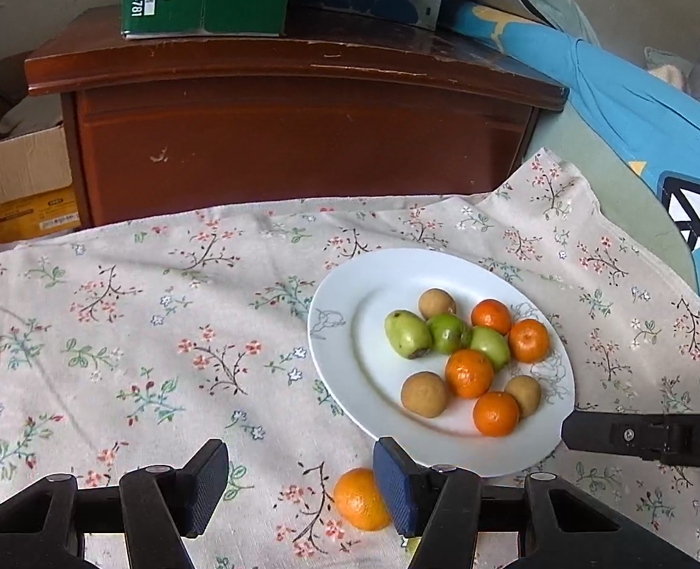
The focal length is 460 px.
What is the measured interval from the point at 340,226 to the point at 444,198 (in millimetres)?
140

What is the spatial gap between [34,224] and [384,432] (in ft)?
1.491

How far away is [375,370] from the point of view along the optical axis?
290 millimetres

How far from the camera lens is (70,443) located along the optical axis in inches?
8.24

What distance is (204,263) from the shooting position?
34.3cm

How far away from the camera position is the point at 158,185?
0.343 meters

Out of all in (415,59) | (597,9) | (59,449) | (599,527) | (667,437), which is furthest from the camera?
(597,9)

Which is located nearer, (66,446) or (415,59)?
(66,446)

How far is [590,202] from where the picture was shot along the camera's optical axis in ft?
1.311

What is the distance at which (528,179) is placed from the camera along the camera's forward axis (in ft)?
1.438

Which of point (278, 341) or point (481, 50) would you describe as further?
point (481, 50)

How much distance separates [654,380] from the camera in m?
0.348

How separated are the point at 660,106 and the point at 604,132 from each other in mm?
73

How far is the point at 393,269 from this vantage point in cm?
36.5

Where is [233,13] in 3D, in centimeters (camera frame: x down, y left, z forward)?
(-19.0, 7.3, 26.5)

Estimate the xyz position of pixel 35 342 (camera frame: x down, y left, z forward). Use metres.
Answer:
(0.034, 0.213, 0.253)

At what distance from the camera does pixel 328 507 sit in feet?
0.718

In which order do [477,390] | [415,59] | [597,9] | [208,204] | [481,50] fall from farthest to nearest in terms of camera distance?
[597,9]
[481,50]
[208,204]
[415,59]
[477,390]

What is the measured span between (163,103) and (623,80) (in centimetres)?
40.9

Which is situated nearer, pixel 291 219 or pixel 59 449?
pixel 59 449

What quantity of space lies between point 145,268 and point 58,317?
7.8cm

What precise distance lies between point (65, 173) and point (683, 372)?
24.88 inches

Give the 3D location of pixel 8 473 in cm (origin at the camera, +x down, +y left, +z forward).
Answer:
(10.0, 18.9, 18.2)
